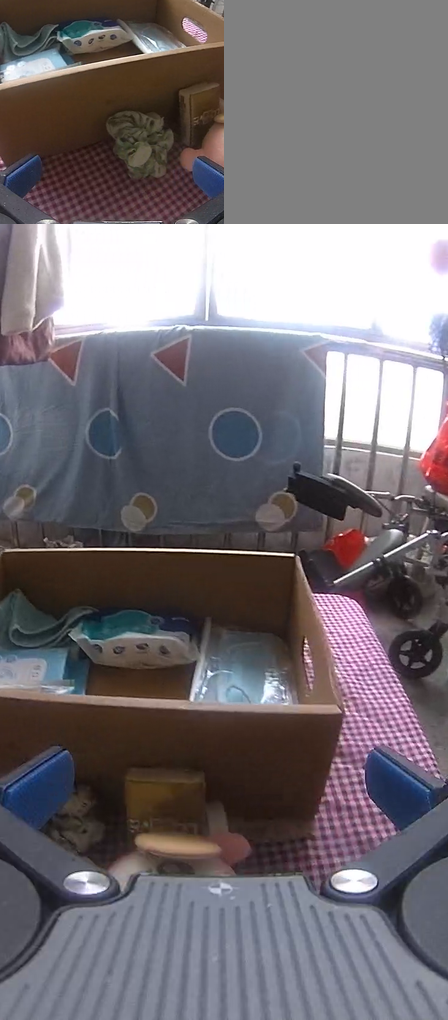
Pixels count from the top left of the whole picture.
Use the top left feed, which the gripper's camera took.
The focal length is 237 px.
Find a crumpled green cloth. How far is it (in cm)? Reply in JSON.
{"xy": [140, 140], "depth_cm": 23.8}
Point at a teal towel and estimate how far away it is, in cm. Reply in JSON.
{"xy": [22, 41], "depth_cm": 39.3}
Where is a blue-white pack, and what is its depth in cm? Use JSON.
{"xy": [31, 66], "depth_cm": 35.0}
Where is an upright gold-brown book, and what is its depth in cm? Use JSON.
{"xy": [200, 112], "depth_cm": 27.1}
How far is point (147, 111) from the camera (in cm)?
28.2
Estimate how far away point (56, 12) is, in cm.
41.8
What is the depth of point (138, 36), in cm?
43.4
